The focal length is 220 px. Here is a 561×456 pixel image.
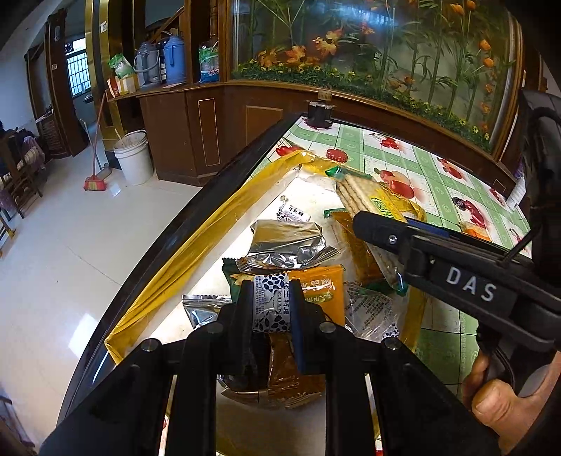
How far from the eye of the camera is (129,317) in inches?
4.57

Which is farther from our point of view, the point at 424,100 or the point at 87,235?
the point at 87,235

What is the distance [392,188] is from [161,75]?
1.53 m

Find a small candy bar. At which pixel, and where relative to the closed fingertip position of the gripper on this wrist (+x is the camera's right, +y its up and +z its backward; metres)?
[271,302], offset (0.001, -0.003, 0.022)

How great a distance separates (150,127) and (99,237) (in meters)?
0.84

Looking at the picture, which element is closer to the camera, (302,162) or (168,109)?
(302,162)

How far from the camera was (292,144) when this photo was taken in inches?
14.93

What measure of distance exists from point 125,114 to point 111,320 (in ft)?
6.22

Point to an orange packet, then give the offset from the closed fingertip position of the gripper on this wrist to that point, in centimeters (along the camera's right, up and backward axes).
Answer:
[321,293], offset (3.1, -0.3, 0.8)

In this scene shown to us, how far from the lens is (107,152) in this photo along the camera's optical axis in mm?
1611

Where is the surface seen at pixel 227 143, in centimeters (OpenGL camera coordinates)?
(-28.7, 58.6, -136.0)

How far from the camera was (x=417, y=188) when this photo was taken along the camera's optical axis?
318 mm

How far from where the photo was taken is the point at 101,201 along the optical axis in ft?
4.55

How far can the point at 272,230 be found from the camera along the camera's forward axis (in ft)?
0.59

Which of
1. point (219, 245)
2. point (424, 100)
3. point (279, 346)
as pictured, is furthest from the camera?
point (424, 100)

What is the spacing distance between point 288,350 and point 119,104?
77.92 inches

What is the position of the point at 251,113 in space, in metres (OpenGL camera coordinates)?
(-0.107, 0.694, -1.153)

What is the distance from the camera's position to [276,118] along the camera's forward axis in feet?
3.73

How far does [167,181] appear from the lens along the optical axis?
1.54 metres
